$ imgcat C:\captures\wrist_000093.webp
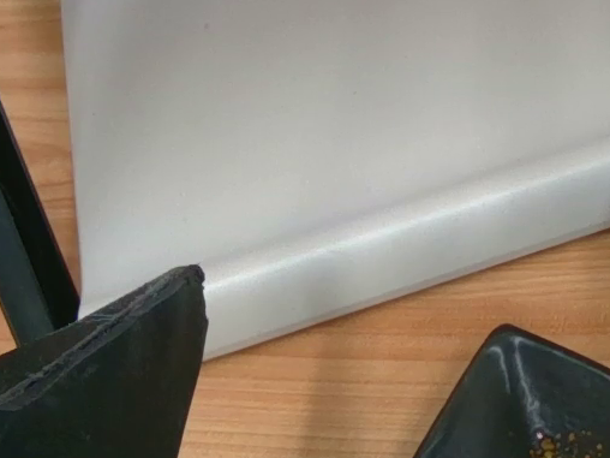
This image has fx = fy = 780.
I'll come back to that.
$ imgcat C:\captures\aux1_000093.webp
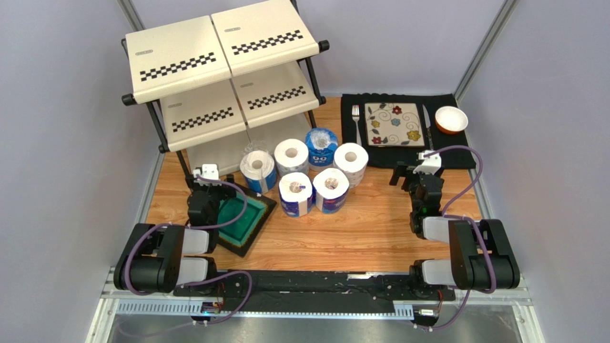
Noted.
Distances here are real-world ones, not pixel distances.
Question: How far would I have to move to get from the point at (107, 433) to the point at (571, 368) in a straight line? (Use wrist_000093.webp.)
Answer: About 12.1 cm

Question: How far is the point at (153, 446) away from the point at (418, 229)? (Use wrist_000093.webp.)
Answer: About 11.3 cm

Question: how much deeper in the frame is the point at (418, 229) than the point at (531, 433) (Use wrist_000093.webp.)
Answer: About 3.2 cm

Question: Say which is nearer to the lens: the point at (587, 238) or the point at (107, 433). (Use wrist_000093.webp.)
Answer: The point at (107, 433)

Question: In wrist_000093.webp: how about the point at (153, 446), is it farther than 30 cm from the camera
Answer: No

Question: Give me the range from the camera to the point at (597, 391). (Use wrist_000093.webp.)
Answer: About 18.4 cm

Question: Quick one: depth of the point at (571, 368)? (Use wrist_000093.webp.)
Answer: About 18.7 cm

